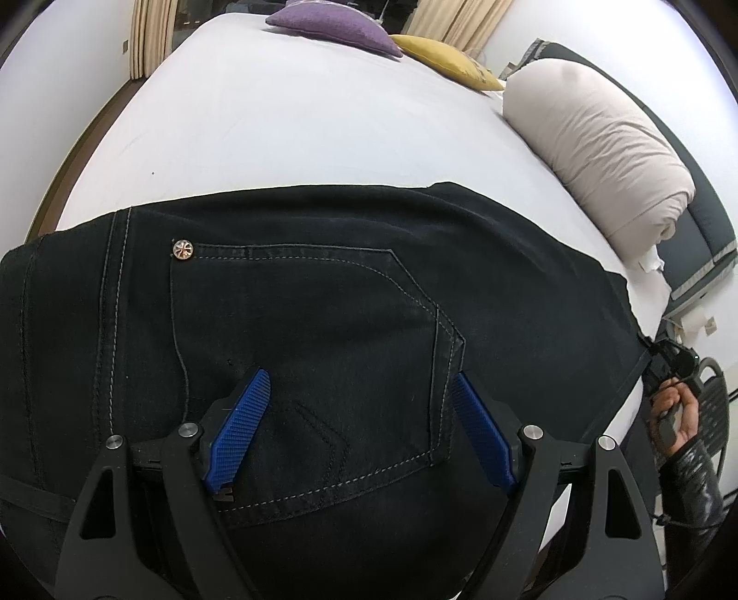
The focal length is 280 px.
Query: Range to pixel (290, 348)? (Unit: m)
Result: 0.13 metres
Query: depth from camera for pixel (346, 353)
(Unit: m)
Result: 0.13 metres
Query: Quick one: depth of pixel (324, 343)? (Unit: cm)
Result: 13 centimetres
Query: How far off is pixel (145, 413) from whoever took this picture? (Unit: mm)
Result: 88 millimetres
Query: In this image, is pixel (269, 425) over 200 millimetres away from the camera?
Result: nope
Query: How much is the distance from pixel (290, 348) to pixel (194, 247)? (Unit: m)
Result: 0.08 metres
